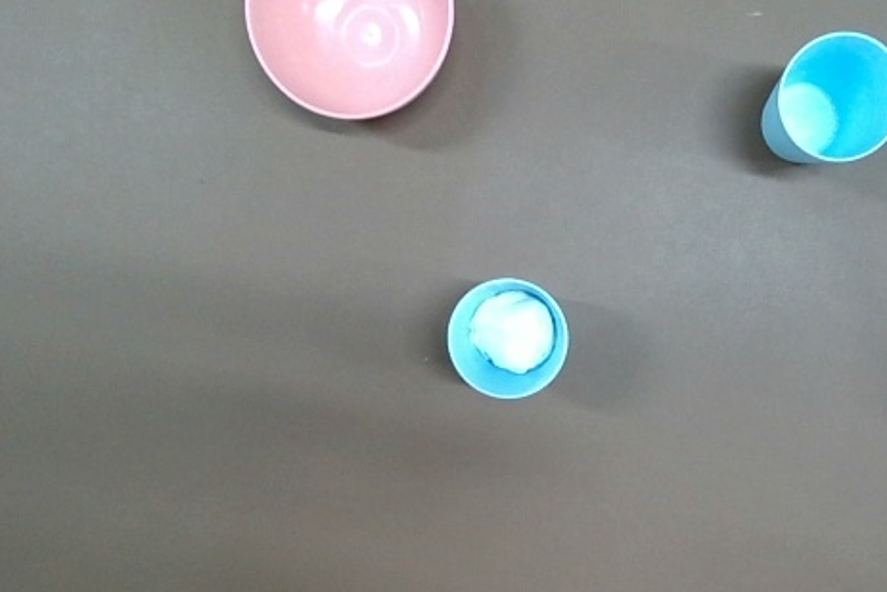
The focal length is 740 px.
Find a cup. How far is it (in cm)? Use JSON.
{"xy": [836, 108], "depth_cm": 52.0}
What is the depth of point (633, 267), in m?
0.547
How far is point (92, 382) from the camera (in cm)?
56.7
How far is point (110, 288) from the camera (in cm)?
55.5
